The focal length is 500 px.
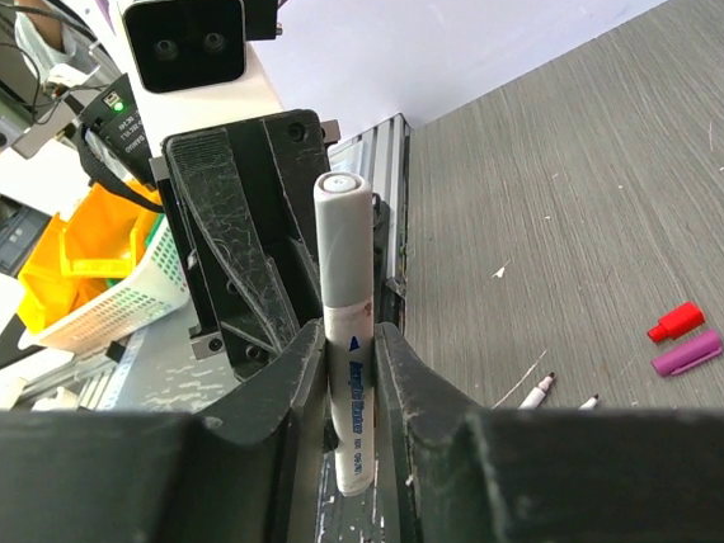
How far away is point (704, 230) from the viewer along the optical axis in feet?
1.204

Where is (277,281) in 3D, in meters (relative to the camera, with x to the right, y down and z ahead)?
(-0.029, 0.003, 0.171)

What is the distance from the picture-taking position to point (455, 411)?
0.080 meters

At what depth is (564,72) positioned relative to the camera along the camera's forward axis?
0.597 m

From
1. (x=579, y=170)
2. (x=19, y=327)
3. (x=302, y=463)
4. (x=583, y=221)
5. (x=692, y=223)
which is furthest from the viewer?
(x=19, y=327)

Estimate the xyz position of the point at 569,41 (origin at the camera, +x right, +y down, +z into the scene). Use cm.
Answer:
(26.4, -29.3, 63.0)

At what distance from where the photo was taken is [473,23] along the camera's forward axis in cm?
65.1

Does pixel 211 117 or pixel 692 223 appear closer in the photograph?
pixel 211 117

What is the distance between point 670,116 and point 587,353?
10.04 inches

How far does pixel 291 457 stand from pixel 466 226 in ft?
1.540

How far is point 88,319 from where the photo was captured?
75.5 centimetres

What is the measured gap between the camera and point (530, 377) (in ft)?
1.227

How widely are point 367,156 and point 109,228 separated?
0.462 metres

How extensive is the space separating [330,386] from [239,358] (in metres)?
0.086

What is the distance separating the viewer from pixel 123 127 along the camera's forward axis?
243 mm

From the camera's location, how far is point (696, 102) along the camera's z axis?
17.64 inches

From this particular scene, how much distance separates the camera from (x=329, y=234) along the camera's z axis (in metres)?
0.105

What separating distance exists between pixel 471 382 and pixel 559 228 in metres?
0.163

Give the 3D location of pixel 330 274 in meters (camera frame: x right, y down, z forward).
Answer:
(-0.007, 0.001, 0.112)

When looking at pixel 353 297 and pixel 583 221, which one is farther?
pixel 583 221

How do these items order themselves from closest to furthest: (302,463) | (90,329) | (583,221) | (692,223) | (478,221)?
(302,463) < (692,223) < (583,221) < (478,221) < (90,329)

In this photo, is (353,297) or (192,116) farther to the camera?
(192,116)

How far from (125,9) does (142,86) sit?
31 millimetres
